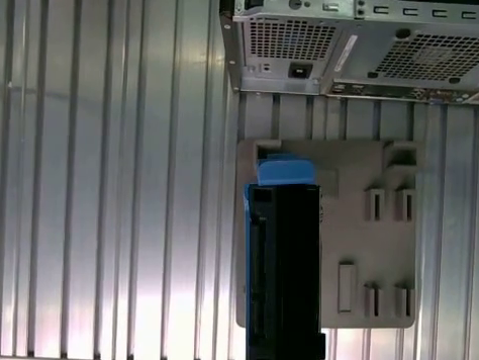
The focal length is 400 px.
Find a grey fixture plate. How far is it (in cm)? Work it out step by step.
Pixel: (365, 177)
Endpoints: (325, 327), (328, 141)
Span in pixels = √((328 − 325)² + (327 − 141)²) = 186 px
Real span ≈ 21.6 cm
Depth = focal length × real span / span in pixels = 400 × 21.6 / 186 = 46.5 cm
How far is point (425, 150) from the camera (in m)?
0.471
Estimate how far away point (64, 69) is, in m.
0.468
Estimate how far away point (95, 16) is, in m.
0.467
